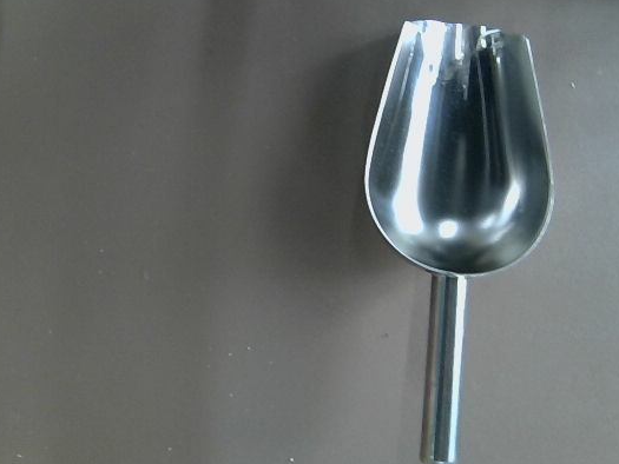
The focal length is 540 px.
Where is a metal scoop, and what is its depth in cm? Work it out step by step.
Position in the image: (460, 180)
Edge pixels: (459, 24), (459, 412)
Size in pixels = 412 - 24 = 388 px
Real size: about 21.2 cm
Distance from the camera = focal length * real size / size in pixels = 540 * 21.2 / 388 = 29.5 cm
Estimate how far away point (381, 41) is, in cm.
31.7
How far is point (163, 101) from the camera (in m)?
0.311
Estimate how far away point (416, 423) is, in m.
0.320
